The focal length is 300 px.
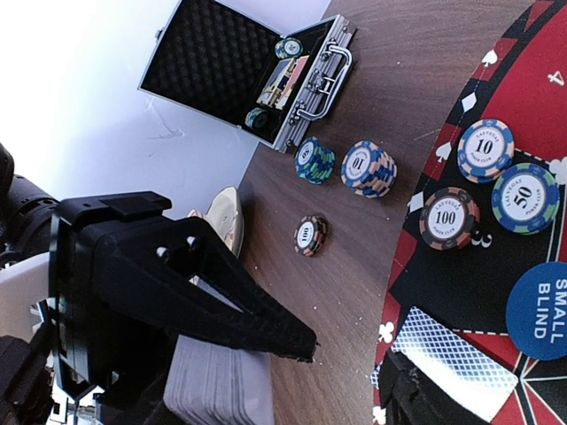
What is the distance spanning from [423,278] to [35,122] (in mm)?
643

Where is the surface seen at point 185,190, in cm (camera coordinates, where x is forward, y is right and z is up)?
(58.9, -20.8, 3.9)

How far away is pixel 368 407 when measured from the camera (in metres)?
0.176

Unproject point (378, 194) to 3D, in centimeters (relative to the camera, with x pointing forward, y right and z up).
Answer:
(23.4, 7.3, 1.2)

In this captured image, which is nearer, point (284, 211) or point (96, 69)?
point (284, 211)

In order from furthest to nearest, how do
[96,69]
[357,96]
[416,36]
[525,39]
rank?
[96,69] > [357,96] > [416,36] > [525,39]

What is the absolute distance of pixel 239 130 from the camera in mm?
575

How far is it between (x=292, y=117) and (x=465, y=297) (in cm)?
28.8

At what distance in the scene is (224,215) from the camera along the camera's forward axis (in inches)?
20.50

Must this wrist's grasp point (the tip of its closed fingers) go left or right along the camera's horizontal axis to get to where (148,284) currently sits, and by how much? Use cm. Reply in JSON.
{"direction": "left", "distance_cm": 4.4}

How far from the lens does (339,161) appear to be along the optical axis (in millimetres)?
302

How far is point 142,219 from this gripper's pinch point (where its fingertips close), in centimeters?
8.1

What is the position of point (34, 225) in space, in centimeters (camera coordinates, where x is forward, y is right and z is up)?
(10.8, -12.1, -0.7)

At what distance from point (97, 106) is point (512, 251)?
61.4cm

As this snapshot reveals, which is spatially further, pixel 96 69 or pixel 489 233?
pixel 96 69

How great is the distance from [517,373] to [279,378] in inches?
8.96

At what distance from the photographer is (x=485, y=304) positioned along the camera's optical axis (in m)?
0.136

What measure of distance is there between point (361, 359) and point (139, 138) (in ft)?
1.719

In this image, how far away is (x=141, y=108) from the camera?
495 mm

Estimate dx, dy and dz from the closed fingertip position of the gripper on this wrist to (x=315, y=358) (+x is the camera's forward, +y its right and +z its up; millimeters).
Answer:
(150, 23, -76)

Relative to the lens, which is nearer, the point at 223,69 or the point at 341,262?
the point at 341,262

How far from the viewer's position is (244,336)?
0.295 ft

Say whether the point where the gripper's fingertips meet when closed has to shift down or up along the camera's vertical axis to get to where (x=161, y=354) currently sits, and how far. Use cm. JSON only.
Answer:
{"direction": "down", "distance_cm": 1.9}

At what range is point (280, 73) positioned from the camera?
0.474 meters

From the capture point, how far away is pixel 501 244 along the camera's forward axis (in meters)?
0.138

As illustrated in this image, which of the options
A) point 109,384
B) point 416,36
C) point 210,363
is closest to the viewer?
point 210,363

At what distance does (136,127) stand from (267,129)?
26.3 centimetres
